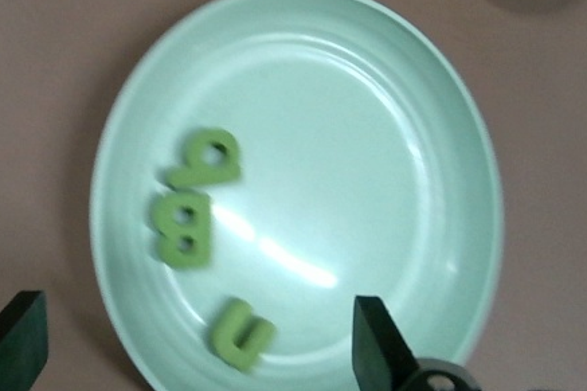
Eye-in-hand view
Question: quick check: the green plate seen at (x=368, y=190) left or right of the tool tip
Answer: right

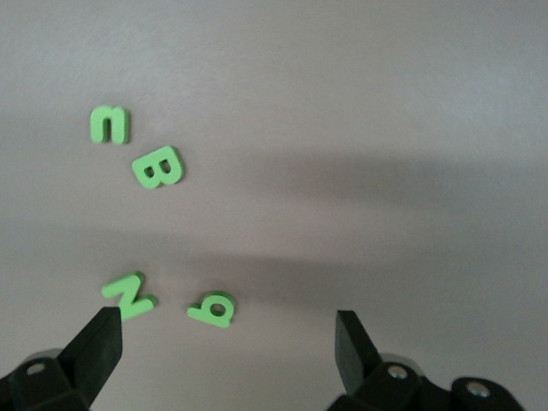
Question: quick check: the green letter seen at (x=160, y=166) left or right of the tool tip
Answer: left

